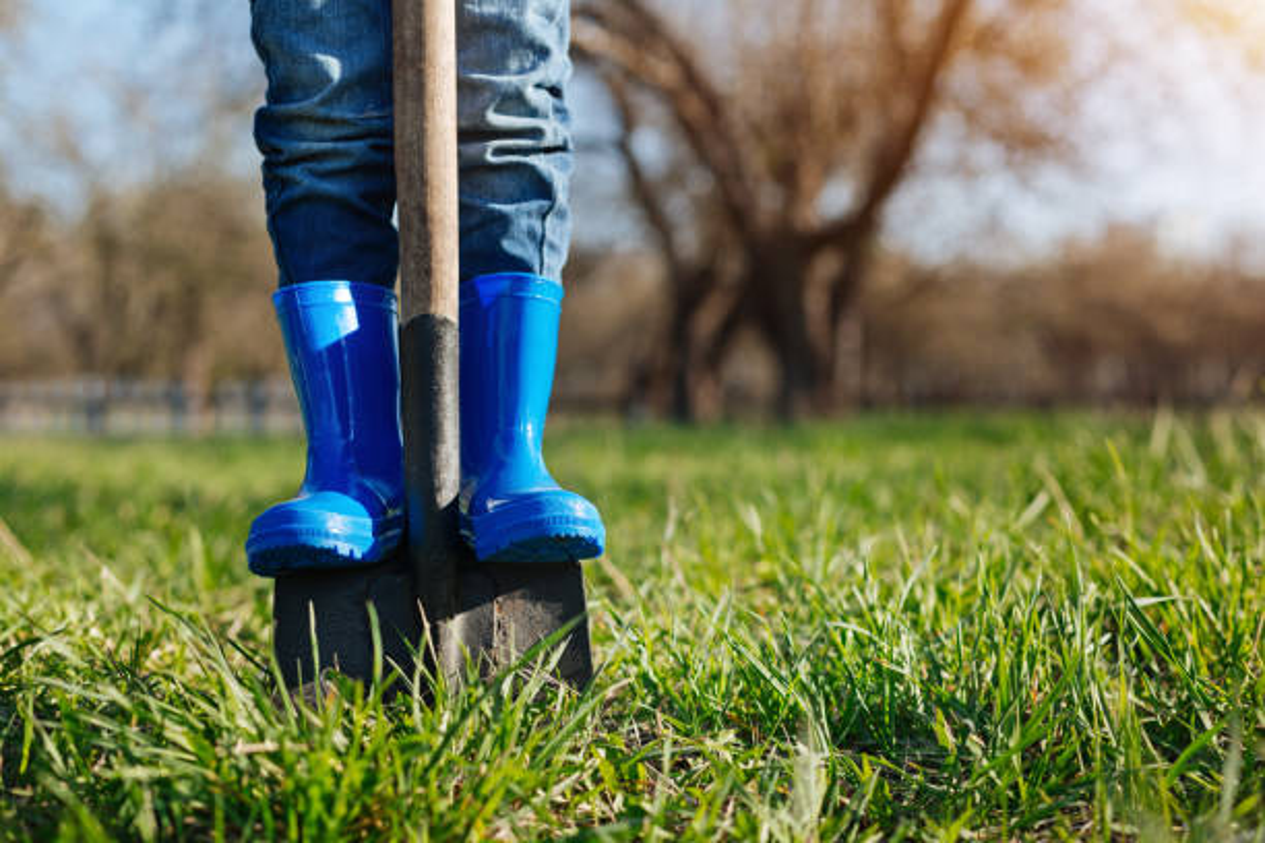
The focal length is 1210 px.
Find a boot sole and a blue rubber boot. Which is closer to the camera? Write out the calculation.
Boot sole: pixel (319, 550), depth ≈ 78.8 cm
Blue rubber boot: pixel (340, 432), depth ≈ 86.8 cm
Depths: 78.8 < 86.8
Closer: boot sole
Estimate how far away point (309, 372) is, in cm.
86.8
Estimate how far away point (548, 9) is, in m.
0.944
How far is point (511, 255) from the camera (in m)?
0.925
